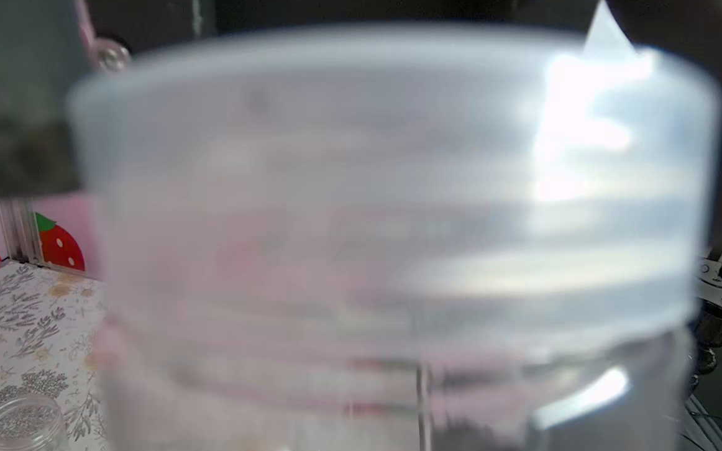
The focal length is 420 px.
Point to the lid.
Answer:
(390, 173)

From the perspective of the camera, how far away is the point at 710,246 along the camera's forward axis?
0.280 feet

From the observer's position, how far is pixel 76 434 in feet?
1.619

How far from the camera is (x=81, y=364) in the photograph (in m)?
0.583

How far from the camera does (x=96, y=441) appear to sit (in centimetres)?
48.7

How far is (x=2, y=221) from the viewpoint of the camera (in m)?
0.729

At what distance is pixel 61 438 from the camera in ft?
1.578

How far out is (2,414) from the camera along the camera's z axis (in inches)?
19.58

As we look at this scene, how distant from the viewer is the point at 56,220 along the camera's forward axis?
744 millimetres
